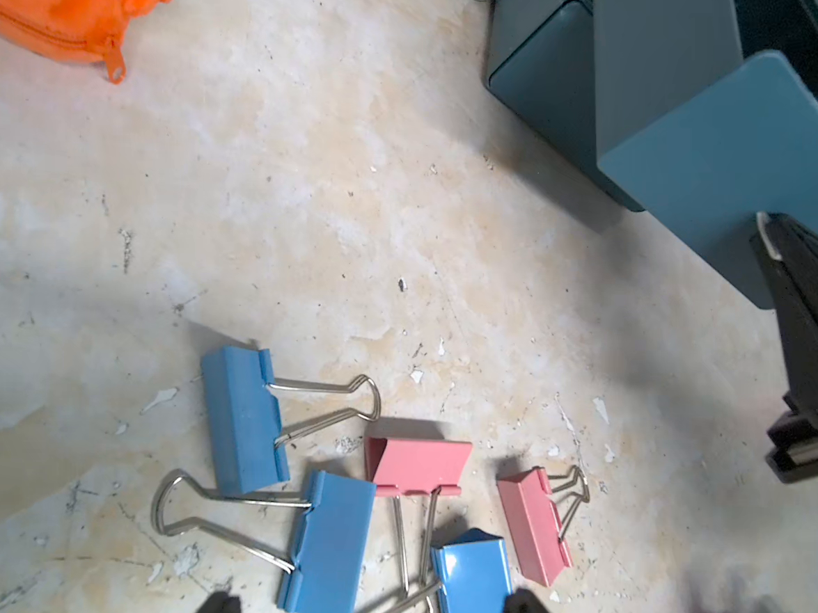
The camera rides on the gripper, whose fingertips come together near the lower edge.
Compute the distance between the fingertips and the pink binder clip @ (537,531). Measure in cm.

17.2 cm

How far is the blue clip @ (319,590) laterally from where the fingertips are (cm)?

left by 2.3 cm

Approach-axis distance from fingertips to the blue clip @ (319,590), please. Measure in cm.

5.9 cm

